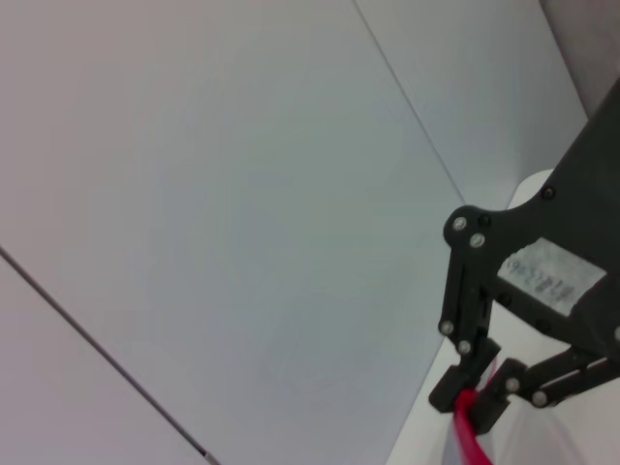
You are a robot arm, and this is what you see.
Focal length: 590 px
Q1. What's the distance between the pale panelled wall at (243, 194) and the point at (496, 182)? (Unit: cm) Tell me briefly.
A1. About 38.4 cm.

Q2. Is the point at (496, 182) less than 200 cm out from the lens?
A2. yes

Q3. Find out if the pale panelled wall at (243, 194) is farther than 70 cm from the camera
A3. no

